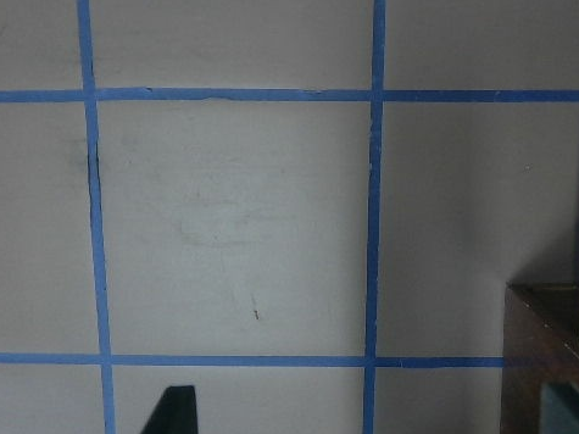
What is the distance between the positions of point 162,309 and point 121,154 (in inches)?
5.60

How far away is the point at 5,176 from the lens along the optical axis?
0.50 m

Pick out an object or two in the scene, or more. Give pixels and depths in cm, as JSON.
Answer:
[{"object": "dark brown cabinet", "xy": [523, 398], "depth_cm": 45.4}]

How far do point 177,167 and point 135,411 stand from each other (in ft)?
0.76

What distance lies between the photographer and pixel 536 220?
47.8 cm

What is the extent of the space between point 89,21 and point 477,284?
39.9 centimetres

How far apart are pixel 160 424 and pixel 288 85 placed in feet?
1.23

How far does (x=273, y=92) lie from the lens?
470 millimetres

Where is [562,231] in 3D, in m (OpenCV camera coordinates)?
(0.238, 0.012, 0.479)

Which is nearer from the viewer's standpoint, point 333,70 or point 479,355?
point 333,70

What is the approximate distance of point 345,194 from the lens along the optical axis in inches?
19.08

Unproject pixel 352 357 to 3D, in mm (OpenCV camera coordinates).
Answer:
(58, 128, 516)

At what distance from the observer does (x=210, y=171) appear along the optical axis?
0.49 m

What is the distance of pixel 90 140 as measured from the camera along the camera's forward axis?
0.49 m

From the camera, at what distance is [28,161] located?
497 millimetres

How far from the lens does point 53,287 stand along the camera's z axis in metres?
0.52

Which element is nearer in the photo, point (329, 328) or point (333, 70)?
point (333, 70)

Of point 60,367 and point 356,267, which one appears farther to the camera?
point 60,367
